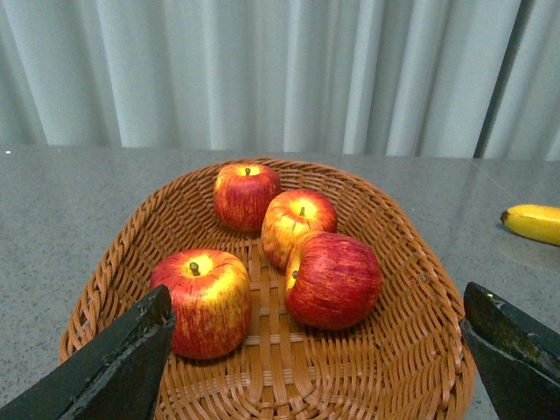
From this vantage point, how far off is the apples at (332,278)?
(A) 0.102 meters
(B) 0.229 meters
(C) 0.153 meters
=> (B) 0.229 meters
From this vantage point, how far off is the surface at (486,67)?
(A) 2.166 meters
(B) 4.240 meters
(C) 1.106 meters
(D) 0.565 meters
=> (D) 0.565 meters
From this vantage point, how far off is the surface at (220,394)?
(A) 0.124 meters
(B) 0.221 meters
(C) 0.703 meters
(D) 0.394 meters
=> (B) 0.221 meters
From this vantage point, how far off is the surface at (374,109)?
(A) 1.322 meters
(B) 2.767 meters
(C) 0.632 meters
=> (C) 0.632 meters
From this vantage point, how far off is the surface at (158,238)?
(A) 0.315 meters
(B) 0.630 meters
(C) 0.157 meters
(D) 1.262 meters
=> (A) 0.315 meters
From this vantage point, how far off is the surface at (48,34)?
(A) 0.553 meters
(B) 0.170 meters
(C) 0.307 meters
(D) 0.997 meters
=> (A) 0.553 meters
